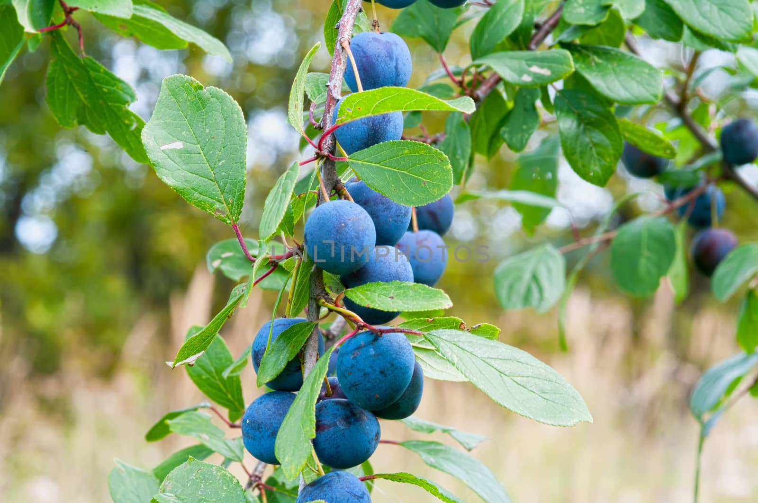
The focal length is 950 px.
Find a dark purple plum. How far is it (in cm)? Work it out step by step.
Pixel: (375, 368)
Edges: (348, 398), (404, 334)
Span in pixels = sqrt((404 - 348)^2 + (398 - 334)^2) = 85 px
Real span ≈ 2.2 cm
Distance from the camera = focal length * real span / span in pixels = 950 * 2.2 / 85 = 24.6 cm
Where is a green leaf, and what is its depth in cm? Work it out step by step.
Pixel: (511, 377)
Edges: (430, 331), (591, 421)
Span in pixels = sqrt((591 - 430)^2 + (421 - 331)^2) = 184 px
Real span ≈ 4.4 cm
Distance from the camera = focal length * real span / span in pixels = 950 * 4.4 / 184 = 22.7 cm
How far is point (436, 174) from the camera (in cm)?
24.5
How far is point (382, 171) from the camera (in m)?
0.246
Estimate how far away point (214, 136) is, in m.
0.256
